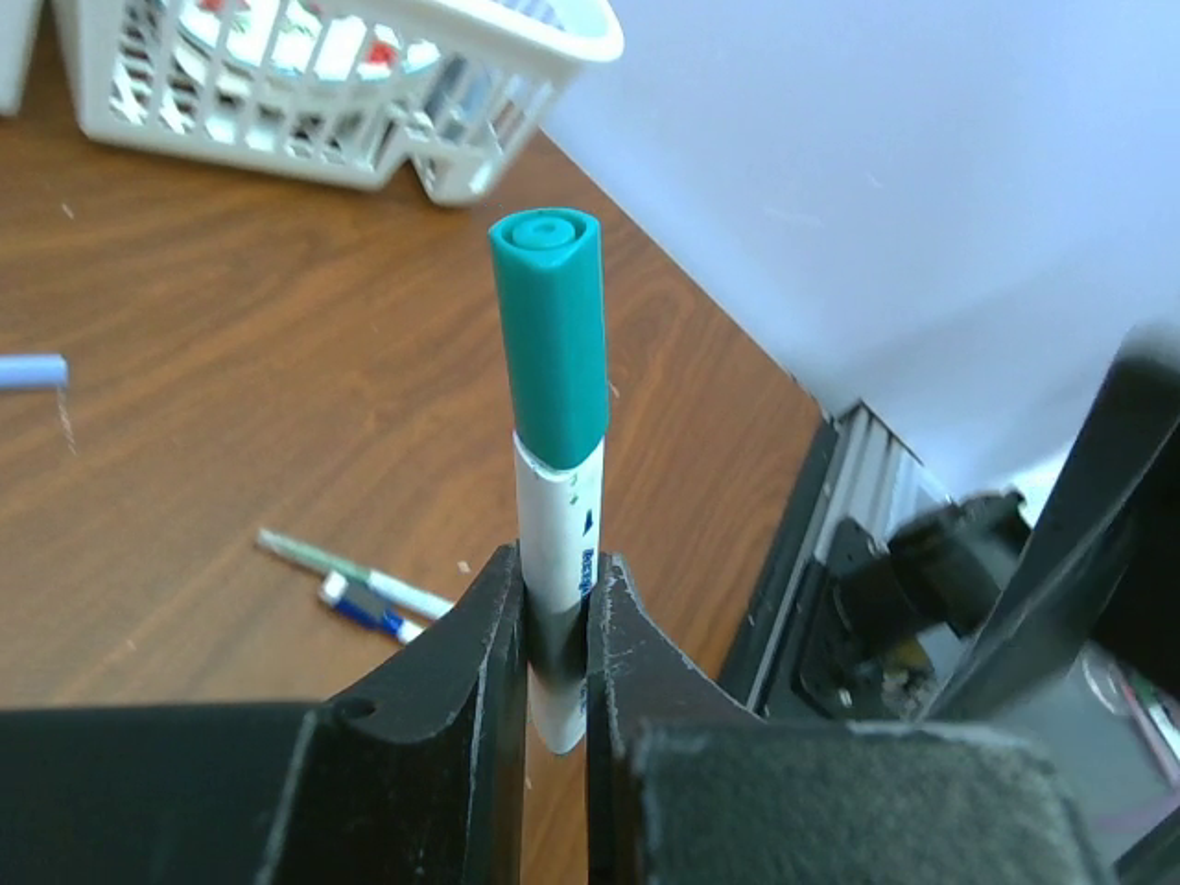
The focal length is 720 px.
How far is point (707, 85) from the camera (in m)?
0.673
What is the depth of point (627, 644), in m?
0.097
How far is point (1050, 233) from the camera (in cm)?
61.3
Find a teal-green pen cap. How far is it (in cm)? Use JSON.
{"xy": [546, 249], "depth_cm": 7.6}
